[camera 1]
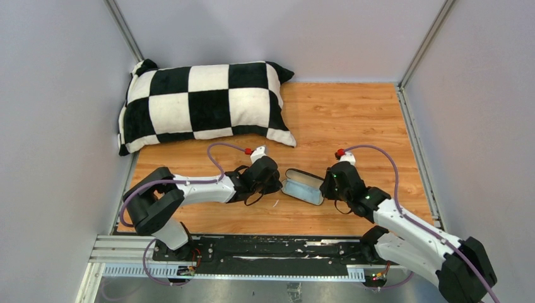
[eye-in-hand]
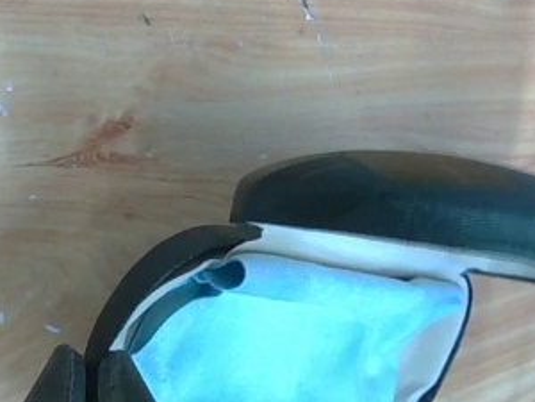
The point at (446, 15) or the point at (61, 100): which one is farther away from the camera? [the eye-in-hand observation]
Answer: The point at (446, 15).
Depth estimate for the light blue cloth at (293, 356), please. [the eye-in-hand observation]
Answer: 18.3 centimeters.
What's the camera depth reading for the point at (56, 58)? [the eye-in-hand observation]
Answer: 16.3 centimeters.
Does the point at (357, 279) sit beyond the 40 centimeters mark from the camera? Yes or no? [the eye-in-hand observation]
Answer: No.
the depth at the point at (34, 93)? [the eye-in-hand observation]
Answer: 16.1 centimeters.
